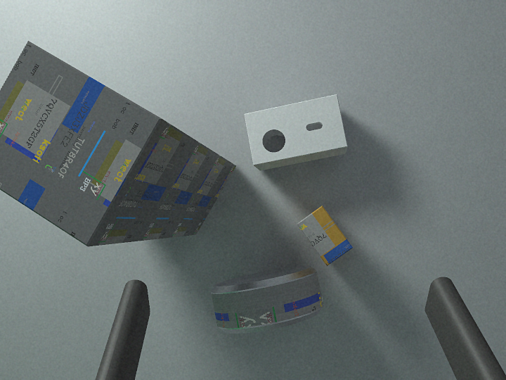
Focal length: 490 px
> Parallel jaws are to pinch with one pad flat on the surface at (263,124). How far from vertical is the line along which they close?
0°
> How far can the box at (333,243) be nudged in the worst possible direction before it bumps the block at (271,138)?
42 mm
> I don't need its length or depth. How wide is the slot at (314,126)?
6 mm
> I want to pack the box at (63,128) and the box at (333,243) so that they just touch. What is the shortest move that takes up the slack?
75 mm
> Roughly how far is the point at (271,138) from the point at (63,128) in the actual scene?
211 mm
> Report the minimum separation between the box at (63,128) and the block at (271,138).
20 mm
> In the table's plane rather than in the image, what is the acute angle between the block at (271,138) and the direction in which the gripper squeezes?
10°
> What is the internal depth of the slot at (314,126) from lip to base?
7 mm
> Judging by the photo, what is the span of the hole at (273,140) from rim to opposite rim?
19 mm
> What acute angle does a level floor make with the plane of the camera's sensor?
9°
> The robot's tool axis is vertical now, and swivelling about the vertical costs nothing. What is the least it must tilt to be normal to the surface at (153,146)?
90°
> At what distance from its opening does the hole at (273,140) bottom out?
27 mm
